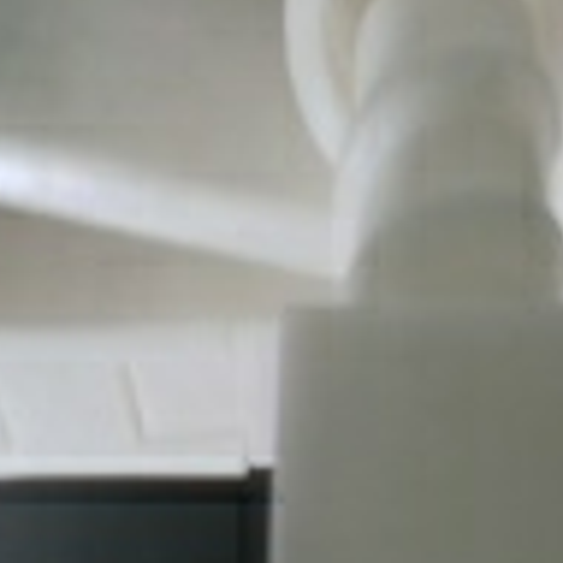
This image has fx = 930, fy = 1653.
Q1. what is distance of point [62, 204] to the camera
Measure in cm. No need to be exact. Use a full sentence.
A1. The estimated depth of point [62, 204] from the camera is 12 centimetres.

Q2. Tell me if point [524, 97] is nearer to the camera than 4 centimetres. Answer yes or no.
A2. No

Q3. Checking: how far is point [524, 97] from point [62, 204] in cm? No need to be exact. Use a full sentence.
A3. Between point [524, 97] and point [62, 204], the distance is 6 centimetres.

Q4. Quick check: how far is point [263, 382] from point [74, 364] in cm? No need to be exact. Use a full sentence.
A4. The vector from point [263, 382] to point [74, 364] has a length of 3 centimetres.

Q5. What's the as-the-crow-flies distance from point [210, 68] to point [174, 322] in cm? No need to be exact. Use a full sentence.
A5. The straight-line distance between point [210, 68] and point [174, 322] is 2 centimetres.

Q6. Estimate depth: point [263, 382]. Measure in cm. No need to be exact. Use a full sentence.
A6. Measured from the camera, point [263, 382] is 13 centimetres away.

